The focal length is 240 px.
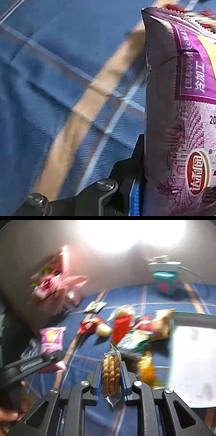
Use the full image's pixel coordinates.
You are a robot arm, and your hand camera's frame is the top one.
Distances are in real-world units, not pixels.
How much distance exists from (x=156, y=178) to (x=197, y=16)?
215 mm

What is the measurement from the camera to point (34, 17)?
321 mm

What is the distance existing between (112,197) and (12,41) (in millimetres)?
290

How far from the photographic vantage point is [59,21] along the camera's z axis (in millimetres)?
313

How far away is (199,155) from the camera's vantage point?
0.085 metres

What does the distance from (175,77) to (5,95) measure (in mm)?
240

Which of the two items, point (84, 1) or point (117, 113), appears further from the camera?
point (84, 1)

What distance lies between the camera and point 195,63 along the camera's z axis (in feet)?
0.288

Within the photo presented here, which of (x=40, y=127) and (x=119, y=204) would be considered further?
(x=40, y=127)

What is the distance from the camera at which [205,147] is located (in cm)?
8.5

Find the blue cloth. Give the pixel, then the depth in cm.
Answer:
(5, 86), 27.8 cm

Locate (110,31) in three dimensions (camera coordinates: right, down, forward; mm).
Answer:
(0, -98, 296)

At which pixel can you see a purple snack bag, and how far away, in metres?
(189, 109), 0.087 metres

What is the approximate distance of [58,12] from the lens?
321mm

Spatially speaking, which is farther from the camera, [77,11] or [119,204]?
[77,11]

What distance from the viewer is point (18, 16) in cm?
32.7

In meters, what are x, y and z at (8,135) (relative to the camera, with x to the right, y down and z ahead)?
(-0.116, 0.033, 0.252)

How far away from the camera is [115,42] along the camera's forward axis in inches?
11.33

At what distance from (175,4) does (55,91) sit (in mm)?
207
